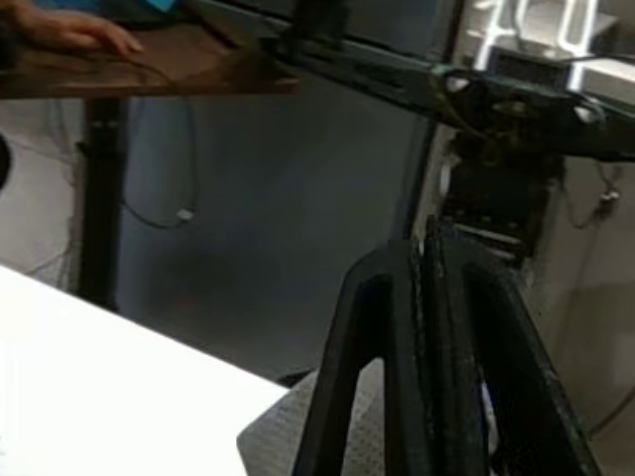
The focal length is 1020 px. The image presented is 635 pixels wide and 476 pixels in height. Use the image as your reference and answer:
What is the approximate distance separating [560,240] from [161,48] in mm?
681

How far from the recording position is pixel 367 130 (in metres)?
1.65

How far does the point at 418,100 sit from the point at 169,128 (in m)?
0.57

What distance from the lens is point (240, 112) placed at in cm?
175.3

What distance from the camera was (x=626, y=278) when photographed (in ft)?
5.13

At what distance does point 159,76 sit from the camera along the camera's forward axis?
1.37 m

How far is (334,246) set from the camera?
174.3 centimetres

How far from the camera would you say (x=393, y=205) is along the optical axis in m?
1.67

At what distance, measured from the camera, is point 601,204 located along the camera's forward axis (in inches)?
59.87

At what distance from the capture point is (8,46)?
4.355 feet

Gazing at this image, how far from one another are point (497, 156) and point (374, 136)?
1.214 ft

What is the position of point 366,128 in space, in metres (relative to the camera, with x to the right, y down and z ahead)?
(0.074, -0.175, 1.652)

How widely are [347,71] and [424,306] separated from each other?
4.476ft

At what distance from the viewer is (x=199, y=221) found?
6.115ft

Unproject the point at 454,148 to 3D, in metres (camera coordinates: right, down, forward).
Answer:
(0.179, -0.118, 1.361)

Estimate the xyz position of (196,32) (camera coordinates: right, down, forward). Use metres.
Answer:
(-0.188, -0.308, 1.550)
